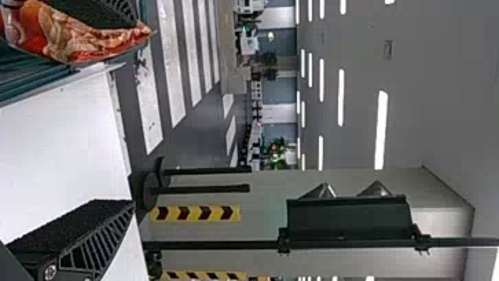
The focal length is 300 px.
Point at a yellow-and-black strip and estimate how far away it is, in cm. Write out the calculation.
Location: (173, 214)
Endpoints: (150, 214), (239, 214)
Span in the image = 239 - 150 = 89 px
Actual span ≈ 78.2 cm
Distance from the camera = focal length · actual span / span in the image = 300 · 78.2 / 89 = 263.6 cm
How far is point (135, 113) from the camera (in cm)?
241.3
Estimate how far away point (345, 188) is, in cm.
282.3
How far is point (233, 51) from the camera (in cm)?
751.3
